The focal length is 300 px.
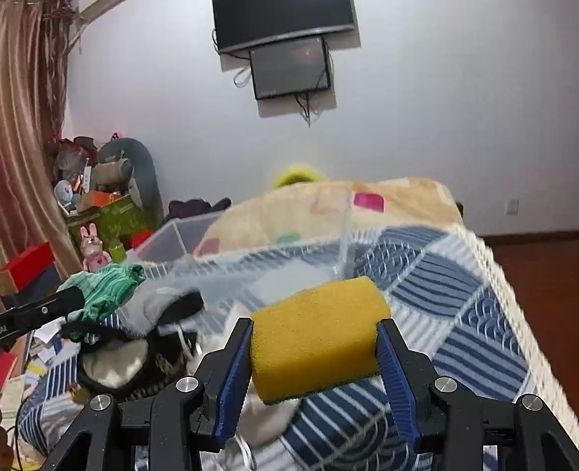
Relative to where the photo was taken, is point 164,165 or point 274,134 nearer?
point 274,134

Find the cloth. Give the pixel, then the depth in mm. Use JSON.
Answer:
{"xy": [459, 336], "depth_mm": 187}

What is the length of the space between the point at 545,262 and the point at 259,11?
2148mm

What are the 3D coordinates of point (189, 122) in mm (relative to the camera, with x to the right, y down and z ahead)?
(-600, -671, 1644)

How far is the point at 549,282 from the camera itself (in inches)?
45.59

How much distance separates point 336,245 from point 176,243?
0.223m

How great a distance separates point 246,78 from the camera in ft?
4.903

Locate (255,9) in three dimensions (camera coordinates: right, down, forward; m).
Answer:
(-0.208, -1.196, 1.263)

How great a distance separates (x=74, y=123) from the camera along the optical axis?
68.95 inches

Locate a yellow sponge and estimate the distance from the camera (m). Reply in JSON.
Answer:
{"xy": [317, 336], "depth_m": 0.111}

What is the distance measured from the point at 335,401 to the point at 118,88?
2.163 meters

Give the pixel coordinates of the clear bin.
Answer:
(244, 262)

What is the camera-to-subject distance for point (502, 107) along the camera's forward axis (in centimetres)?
126.5

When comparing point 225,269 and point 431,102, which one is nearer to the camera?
point 225,269

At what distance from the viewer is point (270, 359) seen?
0.106 metres

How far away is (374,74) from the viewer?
1367 mm

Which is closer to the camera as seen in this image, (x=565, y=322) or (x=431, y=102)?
(x=565, y=322)

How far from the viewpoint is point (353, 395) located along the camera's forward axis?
18.2 centimetres

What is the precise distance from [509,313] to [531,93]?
5.828 ft

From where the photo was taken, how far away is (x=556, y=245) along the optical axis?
1425mm
